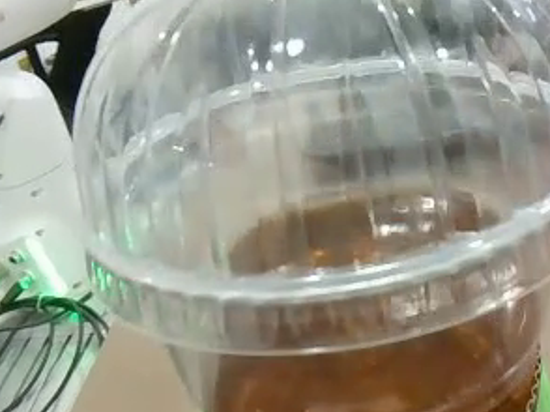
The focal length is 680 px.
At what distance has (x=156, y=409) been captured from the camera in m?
0.370

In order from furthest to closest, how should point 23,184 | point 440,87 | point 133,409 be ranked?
point 23,184 → point 133,409 → point 440,87

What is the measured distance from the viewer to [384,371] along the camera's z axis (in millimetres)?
89

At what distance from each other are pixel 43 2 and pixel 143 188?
0.674 m

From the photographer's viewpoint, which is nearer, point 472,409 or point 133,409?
point 472,409

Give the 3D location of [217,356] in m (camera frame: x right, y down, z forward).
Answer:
(-0.008, 0.021, 0.092)

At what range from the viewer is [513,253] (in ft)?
0.263

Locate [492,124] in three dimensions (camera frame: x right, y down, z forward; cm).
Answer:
(2.7, -1.0, 8.1)

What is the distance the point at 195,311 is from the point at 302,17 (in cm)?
3.8

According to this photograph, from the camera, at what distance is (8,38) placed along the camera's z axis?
0.668m

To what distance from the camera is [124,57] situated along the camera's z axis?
9.3 cm

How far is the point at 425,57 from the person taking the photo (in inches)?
3.14

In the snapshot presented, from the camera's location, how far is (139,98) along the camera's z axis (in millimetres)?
89

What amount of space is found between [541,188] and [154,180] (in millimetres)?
50

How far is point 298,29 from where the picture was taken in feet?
0.267

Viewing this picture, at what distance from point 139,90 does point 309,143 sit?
2.5 cm

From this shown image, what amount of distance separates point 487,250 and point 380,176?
1.6 cm

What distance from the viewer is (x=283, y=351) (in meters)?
0.082

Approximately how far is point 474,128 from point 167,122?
0.039 meters

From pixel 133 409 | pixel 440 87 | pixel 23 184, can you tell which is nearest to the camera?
pixel 440 87

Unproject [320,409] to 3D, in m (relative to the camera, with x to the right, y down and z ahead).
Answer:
(0.006, 0.029, 0.093)

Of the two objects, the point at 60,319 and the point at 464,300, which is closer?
the point at 464,300
